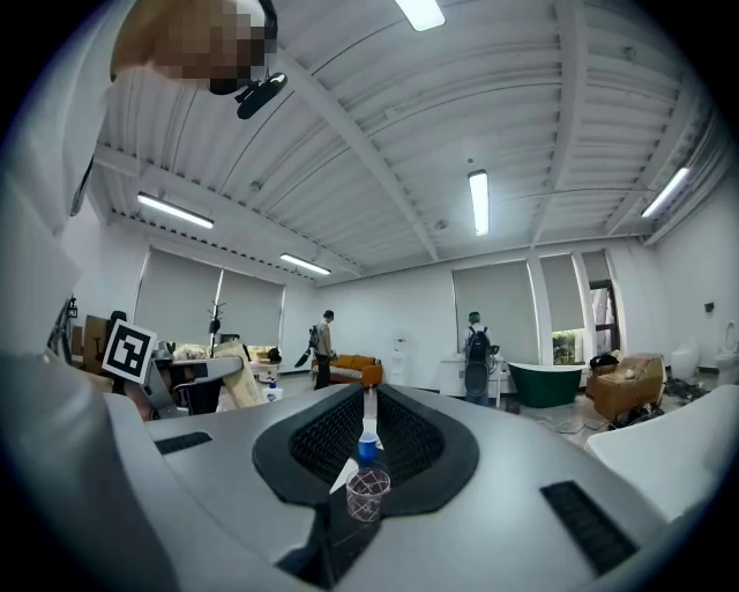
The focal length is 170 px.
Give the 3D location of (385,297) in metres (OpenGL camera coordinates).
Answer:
(0.329, -0.023, -4.123)

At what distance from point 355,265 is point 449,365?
2924mm

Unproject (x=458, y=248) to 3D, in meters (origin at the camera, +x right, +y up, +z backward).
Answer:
(1.762, 0.980, -3.215)

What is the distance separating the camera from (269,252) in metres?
3.45

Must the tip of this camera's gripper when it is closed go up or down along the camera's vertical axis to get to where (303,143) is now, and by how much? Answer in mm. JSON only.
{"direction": "up", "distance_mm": 1519}

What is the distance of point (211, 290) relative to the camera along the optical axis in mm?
3135

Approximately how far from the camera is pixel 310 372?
15.263 ft

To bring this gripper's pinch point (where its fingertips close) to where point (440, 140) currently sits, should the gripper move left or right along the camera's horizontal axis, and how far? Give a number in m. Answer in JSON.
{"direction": "right", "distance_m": 0.659}

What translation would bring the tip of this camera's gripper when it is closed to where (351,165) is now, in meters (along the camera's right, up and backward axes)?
(-0.202, 1.447, -1.488)

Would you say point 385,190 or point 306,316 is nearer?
point 385,190

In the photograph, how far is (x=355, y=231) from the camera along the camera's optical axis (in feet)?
9.29

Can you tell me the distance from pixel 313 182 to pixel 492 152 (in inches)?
78.21

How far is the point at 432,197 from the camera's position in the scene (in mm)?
2007

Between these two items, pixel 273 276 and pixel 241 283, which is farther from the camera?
pixel 273 276

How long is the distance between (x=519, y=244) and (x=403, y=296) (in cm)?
258.0

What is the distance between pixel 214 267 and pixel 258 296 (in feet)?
4.19

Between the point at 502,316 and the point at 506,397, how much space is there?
146.0 centimetres

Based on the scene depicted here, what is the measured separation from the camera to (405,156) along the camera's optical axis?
4.830 feet

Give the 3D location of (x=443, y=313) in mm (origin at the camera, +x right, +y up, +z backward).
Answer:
(1475, -348, -3370)

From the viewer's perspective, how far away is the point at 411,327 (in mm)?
3653

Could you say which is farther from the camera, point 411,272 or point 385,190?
point 411,272

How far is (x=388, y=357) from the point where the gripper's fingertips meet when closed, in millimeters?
3906

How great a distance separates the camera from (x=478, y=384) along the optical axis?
6.755 feet

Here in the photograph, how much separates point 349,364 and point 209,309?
348.2 cm

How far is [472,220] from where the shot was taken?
2.38 metres

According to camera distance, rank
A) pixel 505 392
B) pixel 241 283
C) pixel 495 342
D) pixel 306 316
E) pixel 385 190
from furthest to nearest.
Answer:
pixel 306 316 > pixel 241 283 > pixel 495 342 > pixel 505 392 > pixel 385 190

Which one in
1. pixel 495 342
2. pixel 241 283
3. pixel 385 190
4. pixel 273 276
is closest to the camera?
pixel 385 190
